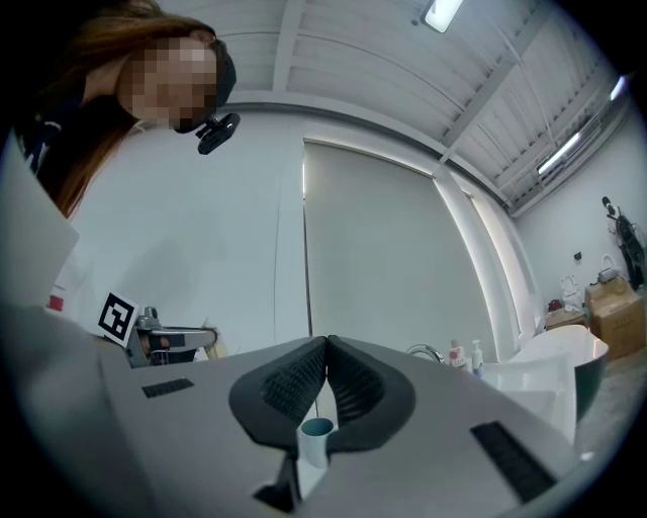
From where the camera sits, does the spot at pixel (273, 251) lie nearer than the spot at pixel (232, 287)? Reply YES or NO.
NO.
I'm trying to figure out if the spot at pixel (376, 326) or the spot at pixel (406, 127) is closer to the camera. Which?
The spot at pixel (376, 326).
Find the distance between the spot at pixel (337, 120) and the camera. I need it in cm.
116.1 cm.
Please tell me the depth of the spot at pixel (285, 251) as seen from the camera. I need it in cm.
49.9 cm.
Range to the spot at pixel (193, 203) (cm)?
48.8 cm.
